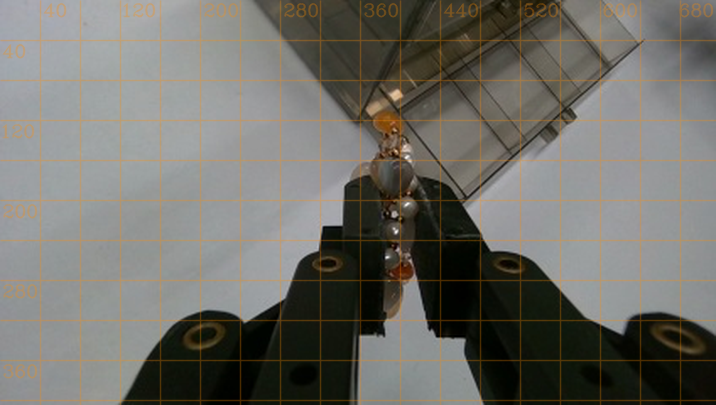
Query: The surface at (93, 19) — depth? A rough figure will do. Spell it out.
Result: twenty-one centimetres
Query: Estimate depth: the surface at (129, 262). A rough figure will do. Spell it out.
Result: eighteen centimetres
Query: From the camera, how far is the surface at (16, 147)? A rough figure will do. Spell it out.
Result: eighteen centimetres
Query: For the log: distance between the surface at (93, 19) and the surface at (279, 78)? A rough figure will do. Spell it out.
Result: eleven centimetres
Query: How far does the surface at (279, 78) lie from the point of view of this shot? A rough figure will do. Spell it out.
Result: twenty-three centimetres
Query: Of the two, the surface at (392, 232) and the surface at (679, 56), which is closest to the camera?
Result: the surface at (392, 232)
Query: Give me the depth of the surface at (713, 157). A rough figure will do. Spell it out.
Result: thirty-one centimetres
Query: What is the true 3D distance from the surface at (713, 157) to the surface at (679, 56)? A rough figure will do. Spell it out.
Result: ten centimetres
